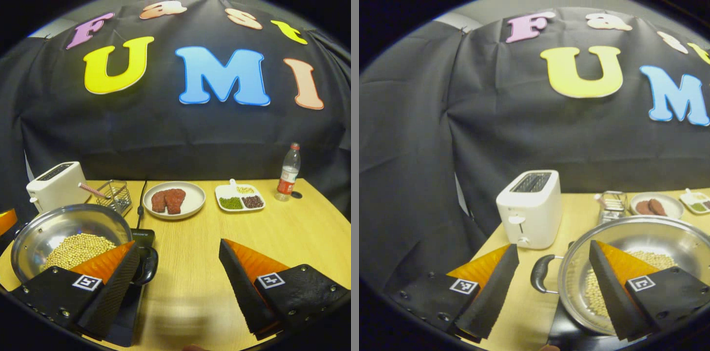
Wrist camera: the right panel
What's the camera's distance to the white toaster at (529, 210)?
Looks like 33.6 cm.
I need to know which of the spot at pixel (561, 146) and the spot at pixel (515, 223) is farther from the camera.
The spot at pixel (561, 146), by depth.
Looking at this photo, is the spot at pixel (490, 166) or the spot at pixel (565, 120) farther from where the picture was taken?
The spot at pixel (490, 166) is the farther one.
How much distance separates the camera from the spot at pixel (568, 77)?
Estimated at 50.1 cm.
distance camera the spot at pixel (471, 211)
Close to 83.7 cm.
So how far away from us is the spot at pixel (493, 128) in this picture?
Somewhere near 64.2 cm.
